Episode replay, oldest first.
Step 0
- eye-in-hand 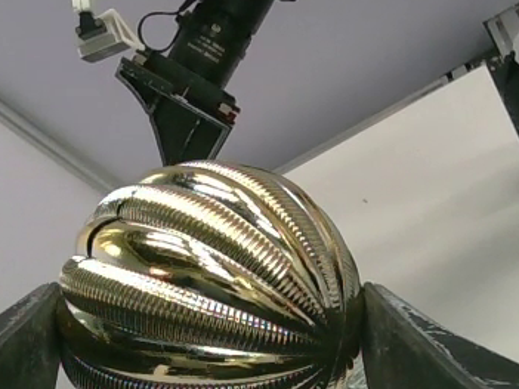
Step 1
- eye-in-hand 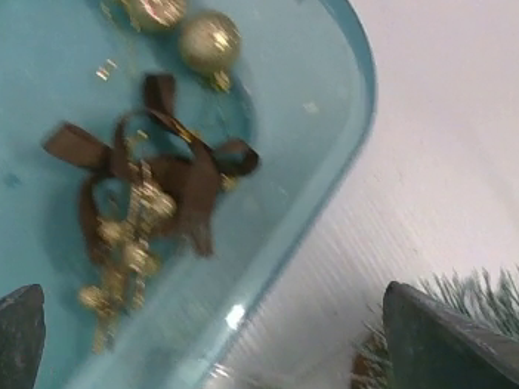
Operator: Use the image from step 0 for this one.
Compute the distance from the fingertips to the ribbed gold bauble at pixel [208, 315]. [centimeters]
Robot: ~2.8 cm
